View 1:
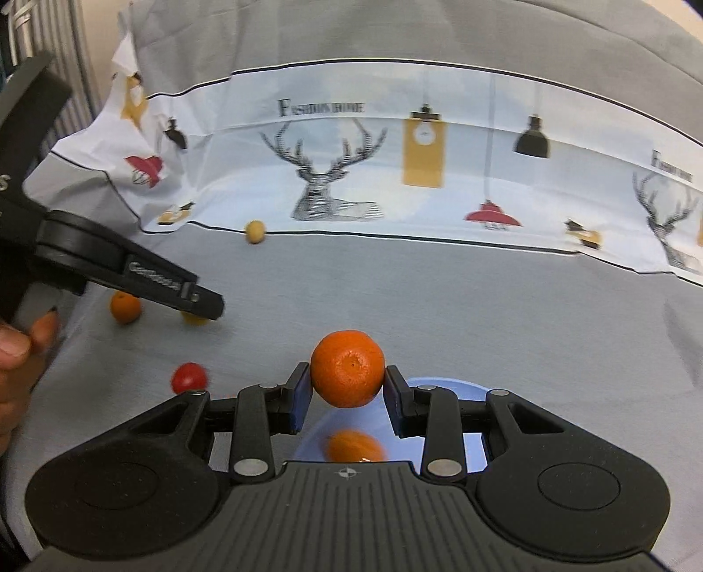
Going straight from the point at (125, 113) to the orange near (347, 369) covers 0.53 m.
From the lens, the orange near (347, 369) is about 0.13 m away.
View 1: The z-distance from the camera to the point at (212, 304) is 0.20 m.
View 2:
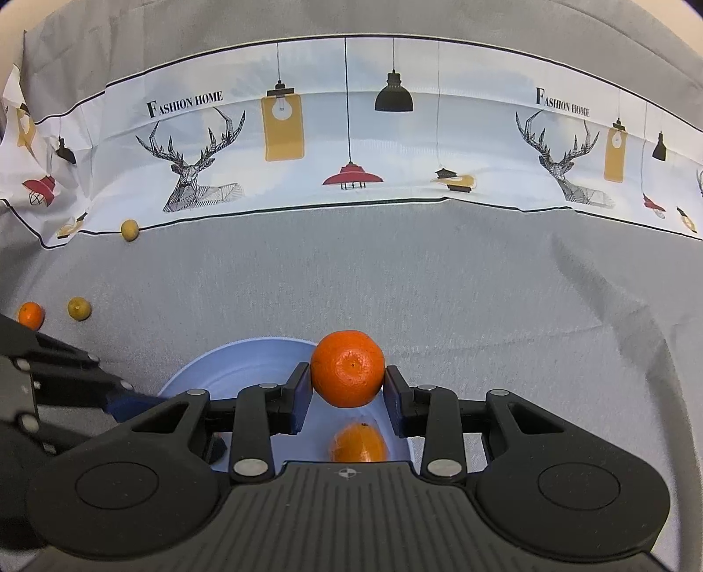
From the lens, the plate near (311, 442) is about 0.22 m away.
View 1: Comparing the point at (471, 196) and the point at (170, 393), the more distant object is the point at (471, 196).
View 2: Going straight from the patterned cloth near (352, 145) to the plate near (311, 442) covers 0.41 m.
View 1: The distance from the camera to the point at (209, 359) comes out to 0.29 m.
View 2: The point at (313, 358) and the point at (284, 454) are 0.12 m apart.
